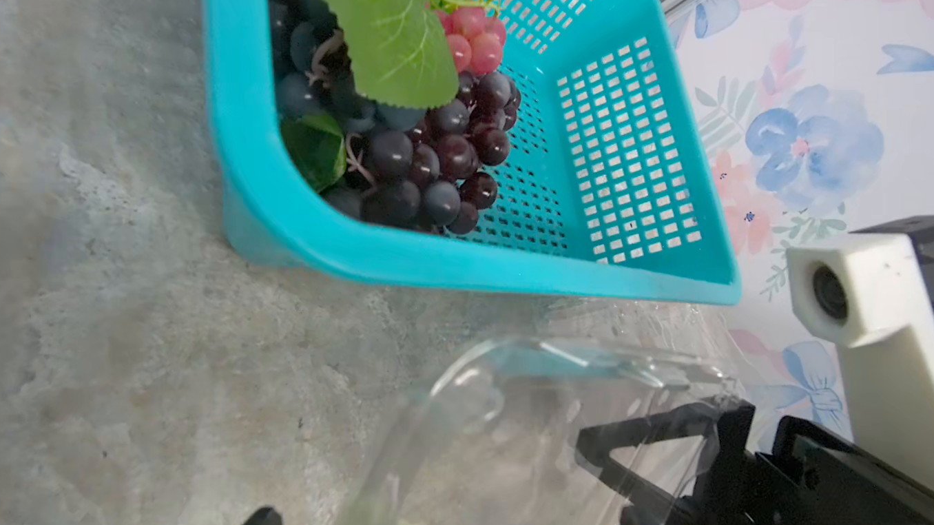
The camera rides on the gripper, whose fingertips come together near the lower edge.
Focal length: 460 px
In the photo, does the teal basket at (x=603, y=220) appear to the left of the hand? Return a boolean.

false

How far away along the pointing direction is the teal basket from the gripper fingertips? [millimeters] Roughly is fine.

about 288 millimeters

